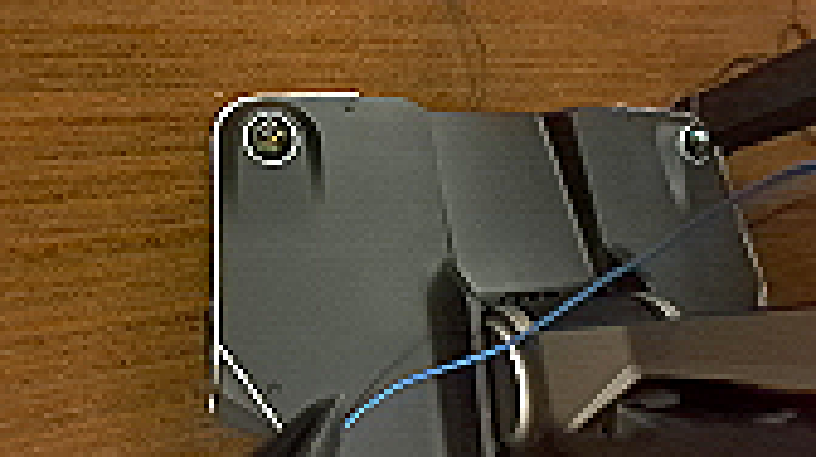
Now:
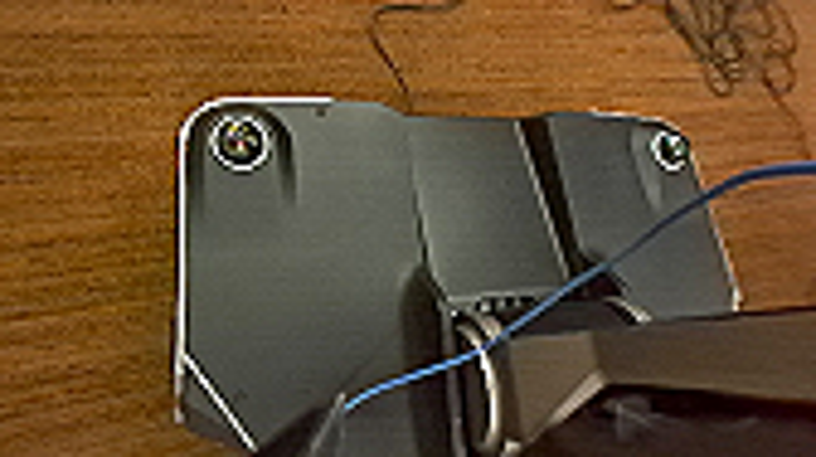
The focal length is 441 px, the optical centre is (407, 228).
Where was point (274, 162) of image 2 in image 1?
[303, 158]
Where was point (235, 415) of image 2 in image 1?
[269, 405]
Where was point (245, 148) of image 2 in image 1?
[274, 143]
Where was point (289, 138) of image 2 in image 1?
[317, 134]
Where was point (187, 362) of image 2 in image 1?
[221, 352]
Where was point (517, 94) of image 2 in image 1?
[540, 88]
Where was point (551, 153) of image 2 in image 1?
[575, 148]
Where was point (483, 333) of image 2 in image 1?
[512, 327]
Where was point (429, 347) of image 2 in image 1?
[459, 341]
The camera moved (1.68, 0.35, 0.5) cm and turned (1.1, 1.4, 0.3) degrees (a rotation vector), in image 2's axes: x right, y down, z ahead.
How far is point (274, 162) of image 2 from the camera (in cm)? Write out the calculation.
In image 1: (303, 158)
Lens distortion: small
With the camera's turn undone = (303, 158) rotated by (-1.1, -1.4, -0.3) degrees = (292, 167)
Shift in x = 292 - 274 = 18 px
Pixels from centre = 292 - 407 = -115 px
Depth = (focal length * move right - pixels from centre * move ahead) / shift = (441 * 1.68 - (-115) * 0.5) / 18 = (740.88 - (-57.5)) / 18 = 798.38 / 18 = 44.4 cm
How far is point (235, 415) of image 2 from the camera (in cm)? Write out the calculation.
In image 1: (269, 405)
Lens distortion: small
With the camera's turn undone = (269, 405) rotated by (-1.1, -1.4, -0.3) degrees = (257, 417)
Shift in x = 257 - 235 = 22 px
Pixels from centre = 257 - 407 = -150 px
Depth = (focal length * move right - pixels from centre * move ahead) / shift = (441 * 1.68 - (-150) * 0.5) / 22 = (740.88 - (-75)) / 22 = 815.88 / 22 = 37.1 cm
